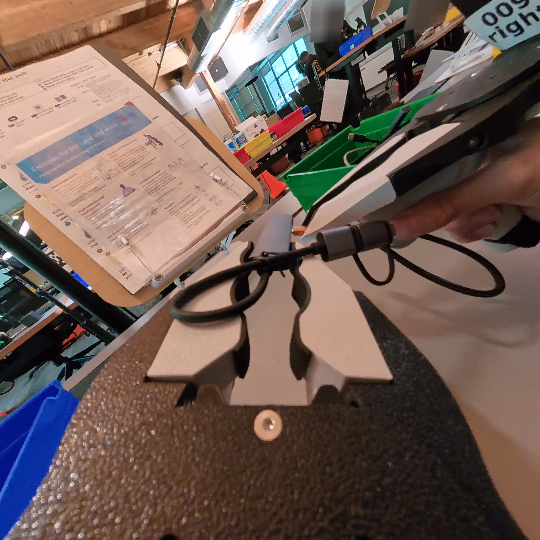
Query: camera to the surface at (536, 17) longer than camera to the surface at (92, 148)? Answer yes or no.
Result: no
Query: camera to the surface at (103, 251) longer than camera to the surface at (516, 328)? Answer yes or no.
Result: yes
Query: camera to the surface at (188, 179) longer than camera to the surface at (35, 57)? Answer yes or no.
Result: no
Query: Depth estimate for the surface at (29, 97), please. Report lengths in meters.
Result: The z-distance from the camera to the surface at (29, 97) is 0.385 m.
